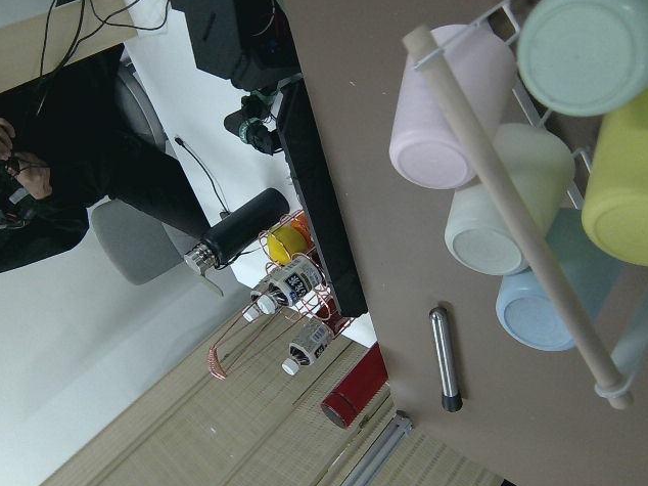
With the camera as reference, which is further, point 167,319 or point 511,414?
point 167,319

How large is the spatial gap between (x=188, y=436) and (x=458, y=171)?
5.588 feet

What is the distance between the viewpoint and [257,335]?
2.068 metres

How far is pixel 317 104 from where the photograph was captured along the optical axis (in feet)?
1.895

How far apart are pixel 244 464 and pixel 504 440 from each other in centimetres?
105.6

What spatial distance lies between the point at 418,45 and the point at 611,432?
0.545 meters

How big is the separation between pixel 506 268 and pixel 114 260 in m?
1.822

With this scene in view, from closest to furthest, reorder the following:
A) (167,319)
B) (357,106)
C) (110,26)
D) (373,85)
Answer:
1. (373,85)
2. (357,106)
3. (110,26)
4. (167,319)

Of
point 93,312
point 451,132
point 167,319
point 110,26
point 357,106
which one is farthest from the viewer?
point 167,319

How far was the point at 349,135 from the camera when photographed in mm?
571

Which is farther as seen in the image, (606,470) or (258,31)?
(606,470)

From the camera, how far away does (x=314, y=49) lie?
527 mm

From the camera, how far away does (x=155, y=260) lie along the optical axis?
198.6 centimetres

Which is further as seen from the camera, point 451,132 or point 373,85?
point 373,85

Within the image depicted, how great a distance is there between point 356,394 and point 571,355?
1.339ft

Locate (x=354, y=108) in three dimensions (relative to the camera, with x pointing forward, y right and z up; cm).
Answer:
(53.8, 3.4, 15.1)

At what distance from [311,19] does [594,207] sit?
1.235ft

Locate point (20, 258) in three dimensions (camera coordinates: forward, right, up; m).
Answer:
(1.301, -0.831, -0.042)

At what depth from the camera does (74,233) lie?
54.05 inches

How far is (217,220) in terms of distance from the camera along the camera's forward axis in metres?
1.267

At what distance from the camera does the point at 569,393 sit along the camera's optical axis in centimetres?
57.2

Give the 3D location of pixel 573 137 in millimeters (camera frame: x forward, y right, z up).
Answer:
(389, 205, 86)

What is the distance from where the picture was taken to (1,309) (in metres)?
2.022
